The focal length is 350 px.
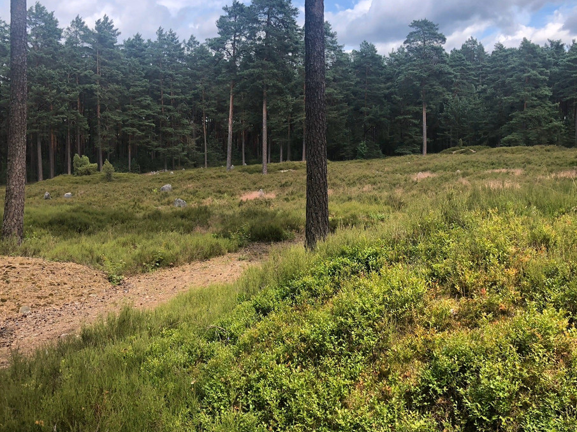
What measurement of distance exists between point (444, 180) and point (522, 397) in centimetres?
1717

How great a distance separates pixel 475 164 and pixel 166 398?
27706 mm

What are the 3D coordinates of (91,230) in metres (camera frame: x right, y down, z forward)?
(-6.41, 0.47, 11.76)

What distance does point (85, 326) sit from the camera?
5304 mm

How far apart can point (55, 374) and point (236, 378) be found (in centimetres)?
198

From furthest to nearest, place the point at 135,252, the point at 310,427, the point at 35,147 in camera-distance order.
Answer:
the point at 35,147 → the point at 135,252 → the point at 310,427

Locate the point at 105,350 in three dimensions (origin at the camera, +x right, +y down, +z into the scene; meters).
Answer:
(-2.13, 1.56, 4.24)

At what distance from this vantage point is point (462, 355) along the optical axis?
8.82 feet

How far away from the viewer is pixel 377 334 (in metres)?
3.33

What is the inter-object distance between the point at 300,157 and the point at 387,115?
52.2 feet

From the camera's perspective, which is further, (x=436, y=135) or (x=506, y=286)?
(x=436, y=135)

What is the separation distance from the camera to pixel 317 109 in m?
7.10

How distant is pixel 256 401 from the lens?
10.2ft

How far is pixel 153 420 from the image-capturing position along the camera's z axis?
298 centimetres

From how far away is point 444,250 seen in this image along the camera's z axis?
4.40m

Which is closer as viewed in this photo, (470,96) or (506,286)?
(506,286)

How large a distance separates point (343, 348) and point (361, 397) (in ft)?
2.07

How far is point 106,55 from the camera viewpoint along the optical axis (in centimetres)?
4544

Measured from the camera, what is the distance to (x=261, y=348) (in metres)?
3.75

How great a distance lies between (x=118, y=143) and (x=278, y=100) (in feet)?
115

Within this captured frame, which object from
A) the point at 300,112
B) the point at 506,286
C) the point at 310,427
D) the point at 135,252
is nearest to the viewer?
the point at 310,427

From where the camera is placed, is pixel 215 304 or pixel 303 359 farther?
pixel 215 304

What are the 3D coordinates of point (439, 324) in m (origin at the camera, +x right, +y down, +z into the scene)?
(1.43, 1.02, 3.21)
